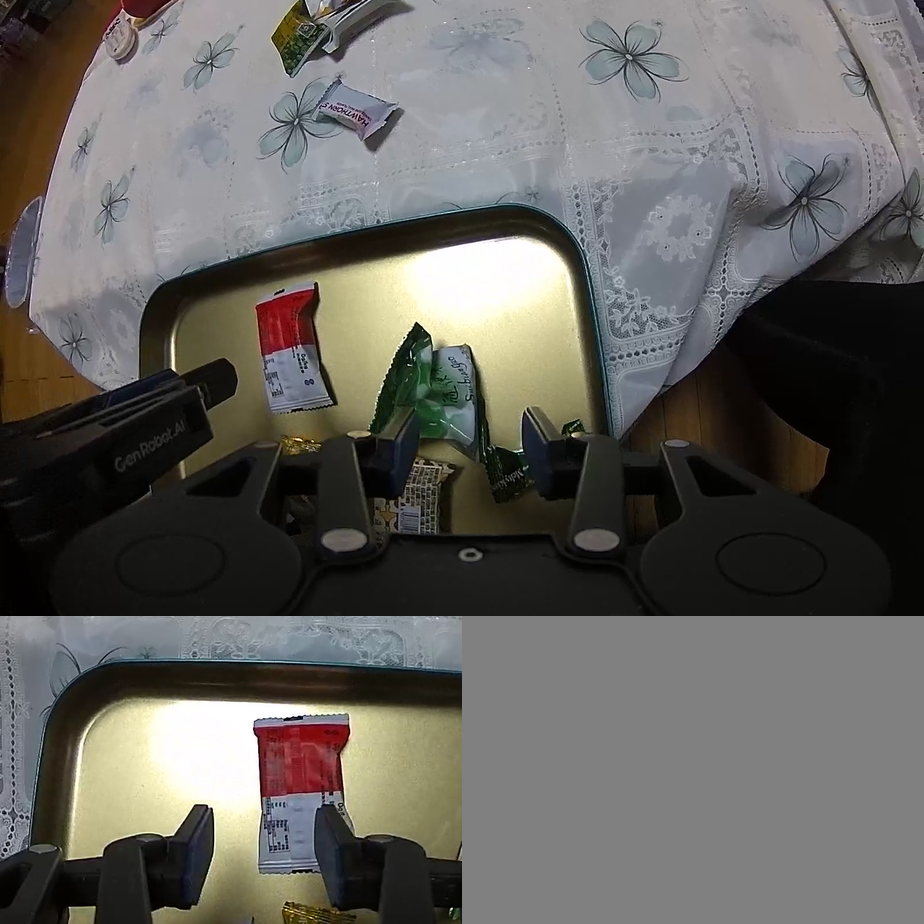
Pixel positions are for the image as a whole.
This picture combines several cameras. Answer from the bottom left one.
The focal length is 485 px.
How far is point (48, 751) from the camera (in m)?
0.22
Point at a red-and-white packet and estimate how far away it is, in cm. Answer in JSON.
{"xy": [301, 780], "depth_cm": 22.8}
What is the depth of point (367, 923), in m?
0.22
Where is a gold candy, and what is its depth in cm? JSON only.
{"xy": [318, 922], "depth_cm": 20.8}
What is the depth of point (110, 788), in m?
0.24
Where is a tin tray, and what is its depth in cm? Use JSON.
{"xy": [392, 673], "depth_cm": 22.4}
